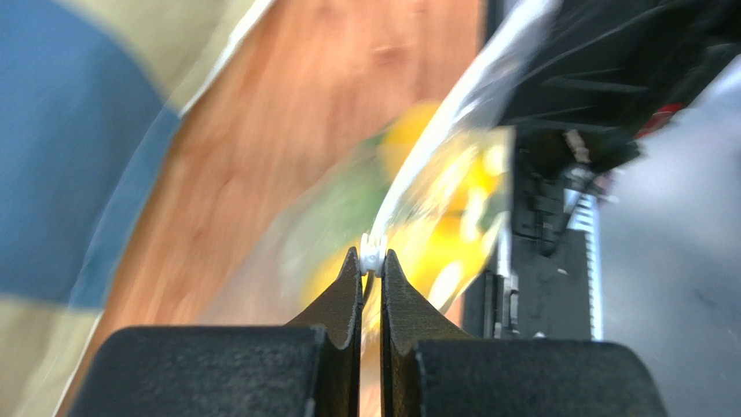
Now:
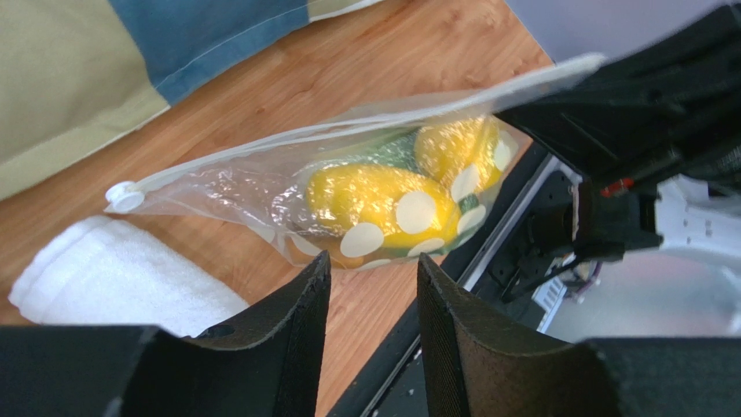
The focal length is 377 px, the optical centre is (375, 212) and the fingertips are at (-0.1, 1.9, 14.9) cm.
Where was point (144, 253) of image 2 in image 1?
out of view
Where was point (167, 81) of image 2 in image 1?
[76, 294]
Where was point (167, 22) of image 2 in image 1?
[28, 244]
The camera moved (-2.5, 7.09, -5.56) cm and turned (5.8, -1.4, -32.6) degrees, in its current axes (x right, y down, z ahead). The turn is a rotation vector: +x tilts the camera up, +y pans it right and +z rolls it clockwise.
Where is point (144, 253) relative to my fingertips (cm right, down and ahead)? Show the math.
Match in image 1: out of view, so can't triangulate
Depth ≈ 28.2 cm
Right of the camera ≈ -17.5 cm
Down from the camera ≈ 3.1 cm
Offset = (right, down, depth) − fingertips = (-17.5, 3.1, 28.2) − (-0.1, 1.9, 14.9) = (-17.4, 1.2, 13.3) cm
Between the fingers? no
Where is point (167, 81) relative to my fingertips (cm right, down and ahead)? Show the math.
Match in image 1: (76, 294)
Lens distortion: small
With the camera's turn undone = (76, 294) rotated by (-5.8, 1.4, 32.6) degrees = (82, 160)
Disparity in x = 82 − 167 = -85 px
Pixels from centre = 82 − 375 = -293 px
Depth = (focal length × move right − pixels from centre × move ahead) ÷ disparity = (377 × (-2.5) − (-293) × (-5.56)) ÷ (-85) = (-942.5 − 1629.08) ÷ (-85) = -2571.58 ÷ (-85) = 30.3 cm
Right of the camera ≈ -17.0 cm
Down from the camera ≈ -10.6 cm
Offset = (right, down, depth) − fingertips = (-17.0, -10.6, 30.3) − (-0.1, 1.9, 14.9) = (-16.9, -12.5, 15.4) cm
Between the fingers? no
